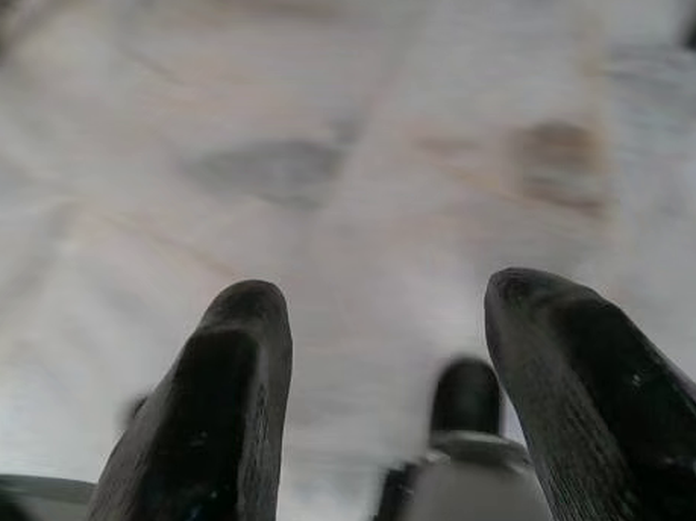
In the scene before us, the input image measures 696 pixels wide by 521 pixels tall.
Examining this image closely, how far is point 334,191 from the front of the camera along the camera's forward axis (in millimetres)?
706

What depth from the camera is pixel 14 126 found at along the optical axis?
799mm

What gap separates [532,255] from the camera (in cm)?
64.7

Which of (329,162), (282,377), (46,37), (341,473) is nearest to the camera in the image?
(282,377)

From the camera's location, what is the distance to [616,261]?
0.637m

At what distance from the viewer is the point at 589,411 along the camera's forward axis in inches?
2.61

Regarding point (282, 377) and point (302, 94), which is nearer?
point (282, 377)

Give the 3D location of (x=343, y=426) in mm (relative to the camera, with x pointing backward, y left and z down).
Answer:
(-634, 5, 169)

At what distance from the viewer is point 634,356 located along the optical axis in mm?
68

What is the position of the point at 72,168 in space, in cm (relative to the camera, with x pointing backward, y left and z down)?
(-78.0, 35.6, -11.8)

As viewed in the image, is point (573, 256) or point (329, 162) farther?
point (329, 162)

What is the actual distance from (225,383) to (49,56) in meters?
0.880

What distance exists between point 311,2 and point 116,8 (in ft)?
0.866

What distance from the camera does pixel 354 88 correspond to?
2.450 feet

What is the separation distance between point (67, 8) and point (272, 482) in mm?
895

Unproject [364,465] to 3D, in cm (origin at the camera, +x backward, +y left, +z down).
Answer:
(-62.3, -1.7, 20.4)

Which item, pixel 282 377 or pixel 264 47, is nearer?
pixel 282 377

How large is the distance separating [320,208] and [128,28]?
369 millimetres

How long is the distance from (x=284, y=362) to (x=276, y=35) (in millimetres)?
744

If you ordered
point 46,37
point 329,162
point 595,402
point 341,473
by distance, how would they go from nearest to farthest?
point 595,402
point 341,473
point 329,162
point 46,37

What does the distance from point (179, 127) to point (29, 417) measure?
389 mm

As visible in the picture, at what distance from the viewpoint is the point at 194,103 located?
30.23 inches

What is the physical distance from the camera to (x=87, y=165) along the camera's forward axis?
2.553ft
